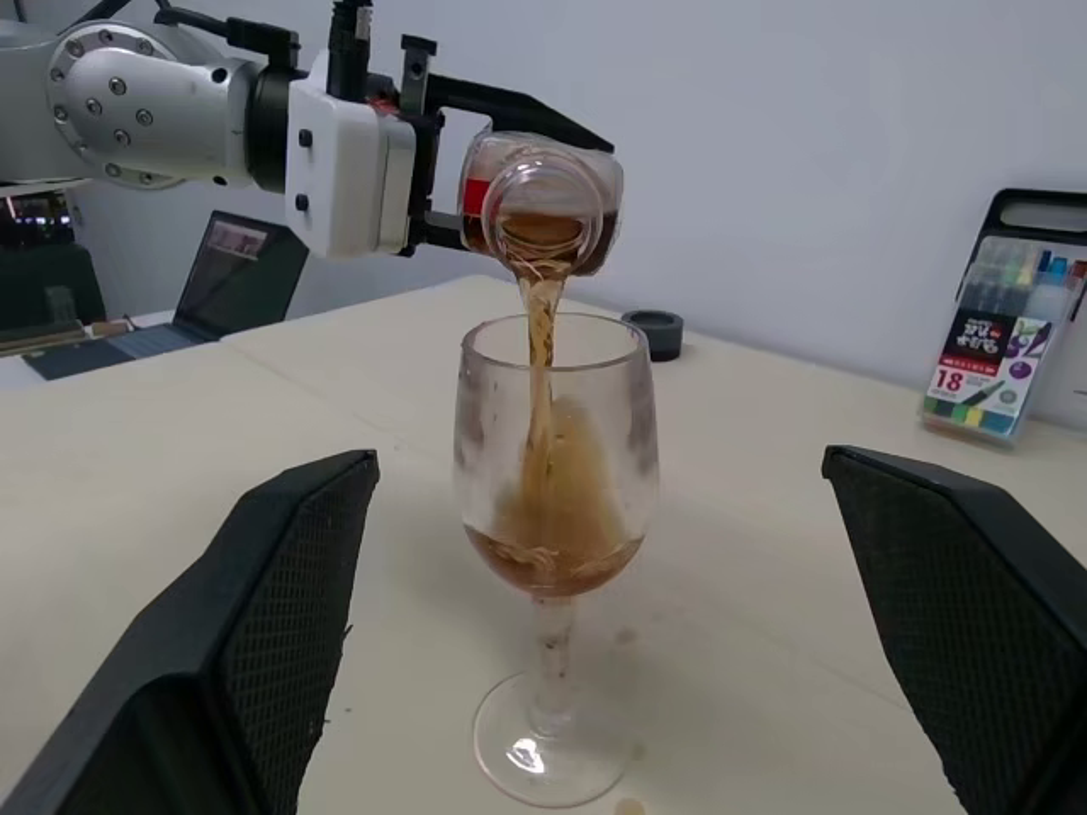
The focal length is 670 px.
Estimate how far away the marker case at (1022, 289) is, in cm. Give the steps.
Actual size ≈ 19.4 cm
Opposite edges: (978, 431), (1054, 191)
Size in pixels = √((1054 − 978)² + (431 − 191)²) = 252 px
Distance = focal length × actual size ÷ size in pixels = 670 × 19.4 ÷ 252 = 51.6 cm
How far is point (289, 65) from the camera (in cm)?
24.5
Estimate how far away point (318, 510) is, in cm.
7.9
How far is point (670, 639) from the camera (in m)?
0.319
